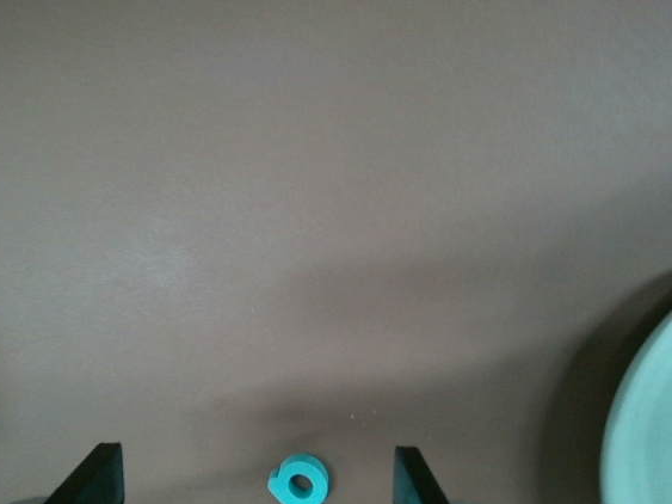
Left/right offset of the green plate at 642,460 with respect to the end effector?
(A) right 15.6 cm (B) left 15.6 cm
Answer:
(A)
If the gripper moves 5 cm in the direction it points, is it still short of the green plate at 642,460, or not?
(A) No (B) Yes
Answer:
(A)
